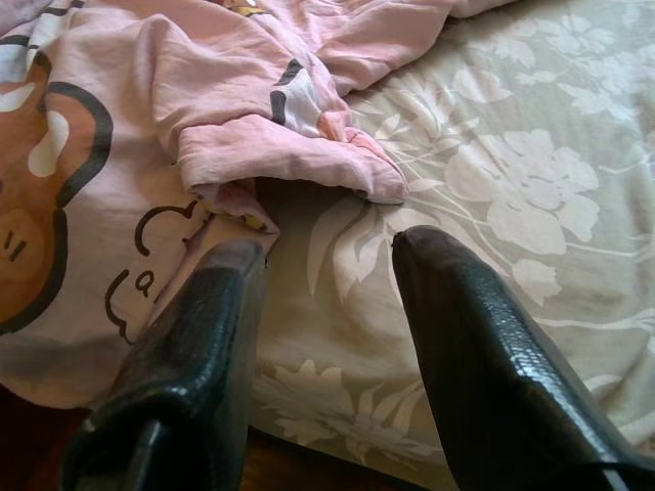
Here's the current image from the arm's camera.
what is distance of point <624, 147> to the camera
31.3 centimetres
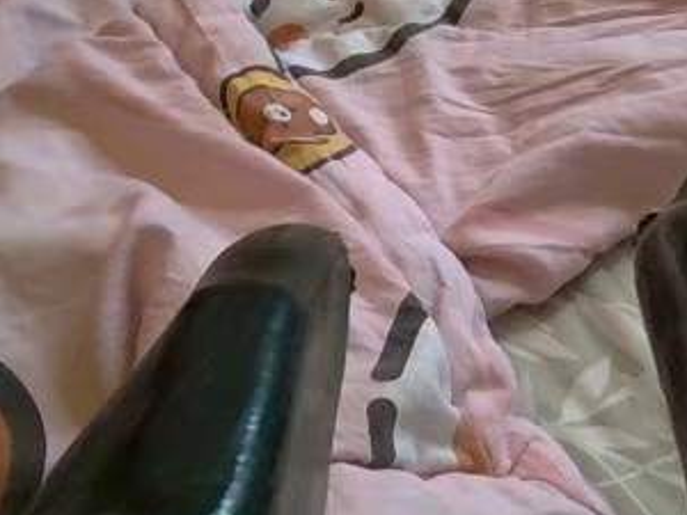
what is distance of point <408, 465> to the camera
28.6 centimetres
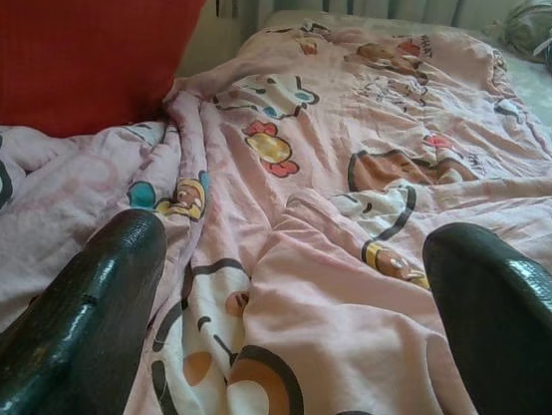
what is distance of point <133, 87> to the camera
57.5 centimetres
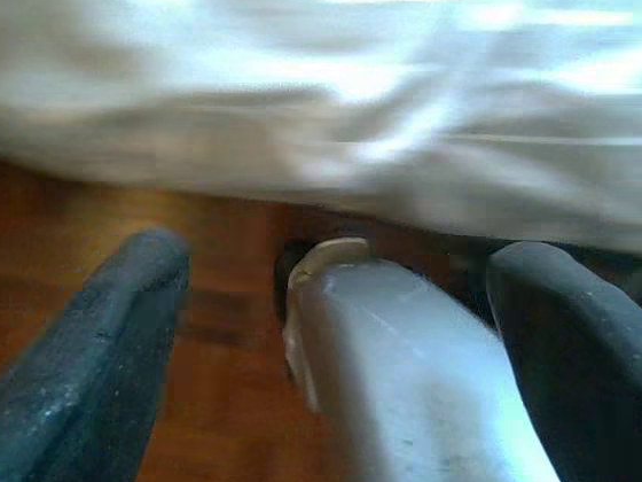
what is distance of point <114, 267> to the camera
7.7 centimetres
